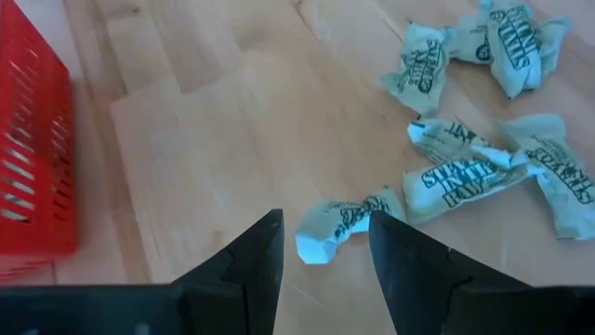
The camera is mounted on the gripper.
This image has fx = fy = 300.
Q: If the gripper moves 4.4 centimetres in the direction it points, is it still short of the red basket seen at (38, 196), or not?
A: no
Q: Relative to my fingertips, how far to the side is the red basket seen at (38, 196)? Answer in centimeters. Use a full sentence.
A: Centering the tool tip on the red basket seen at (38, 196) calls for a sideways translation of 12.3 centimetres to the left.
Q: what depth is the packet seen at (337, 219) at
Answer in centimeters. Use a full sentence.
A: The packet seen at (337, 219) is at a depth of 11.1 centimetres.
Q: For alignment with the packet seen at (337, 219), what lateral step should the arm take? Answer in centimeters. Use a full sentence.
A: To line the gripper up with the packet seen at (337, 219), it needs to move 0.4 centimetres to the right.
